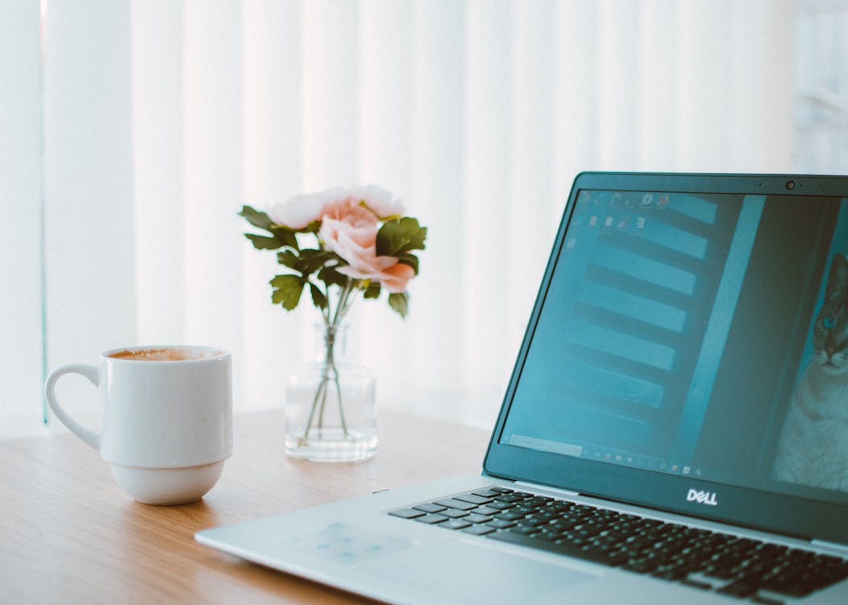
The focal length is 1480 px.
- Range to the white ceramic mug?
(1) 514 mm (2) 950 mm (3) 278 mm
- 2
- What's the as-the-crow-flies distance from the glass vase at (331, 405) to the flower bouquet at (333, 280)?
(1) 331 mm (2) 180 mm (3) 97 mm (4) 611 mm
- 3
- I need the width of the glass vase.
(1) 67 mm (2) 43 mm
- 1
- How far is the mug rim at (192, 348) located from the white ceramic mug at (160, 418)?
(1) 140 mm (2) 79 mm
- 2
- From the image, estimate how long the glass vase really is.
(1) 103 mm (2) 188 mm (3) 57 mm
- 1
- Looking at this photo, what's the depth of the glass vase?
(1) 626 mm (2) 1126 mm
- 2
